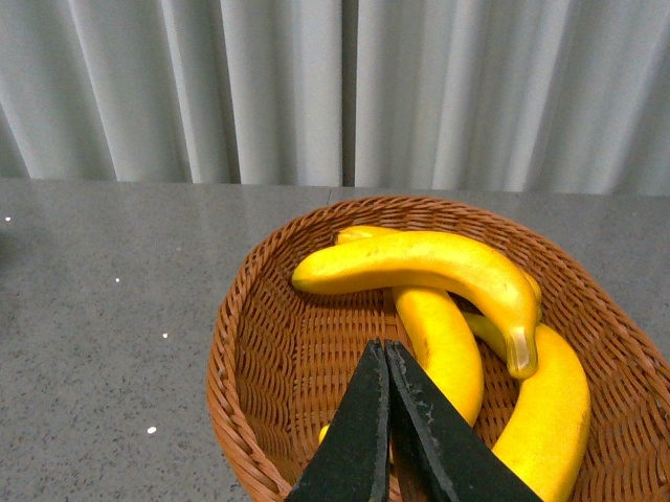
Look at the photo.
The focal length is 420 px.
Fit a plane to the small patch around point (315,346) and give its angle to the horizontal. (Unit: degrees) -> Around 1 deg.
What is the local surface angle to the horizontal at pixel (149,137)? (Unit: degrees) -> Around 89 deg.
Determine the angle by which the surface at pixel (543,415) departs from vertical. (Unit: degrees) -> Around 74 deg.
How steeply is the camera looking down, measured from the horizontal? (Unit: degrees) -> Around 30 deg.
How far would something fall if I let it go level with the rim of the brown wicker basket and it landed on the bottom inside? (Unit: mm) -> Around 59mm.
